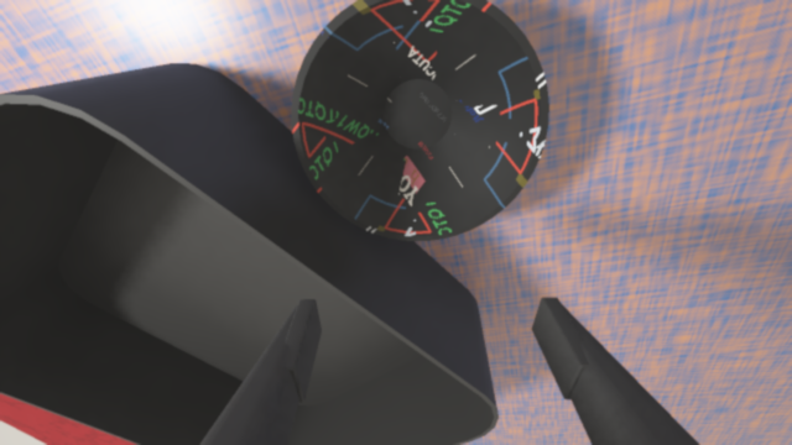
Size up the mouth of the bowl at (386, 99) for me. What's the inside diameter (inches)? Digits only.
4.3
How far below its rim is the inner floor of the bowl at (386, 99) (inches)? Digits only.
1.7
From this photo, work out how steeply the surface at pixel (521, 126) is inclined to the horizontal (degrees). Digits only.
55
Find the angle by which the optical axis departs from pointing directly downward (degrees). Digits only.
34
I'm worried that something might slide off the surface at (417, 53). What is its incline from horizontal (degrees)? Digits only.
49
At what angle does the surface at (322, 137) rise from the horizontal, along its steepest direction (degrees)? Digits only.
54
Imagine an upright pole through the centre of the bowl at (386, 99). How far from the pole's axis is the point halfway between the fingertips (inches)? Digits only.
1.5
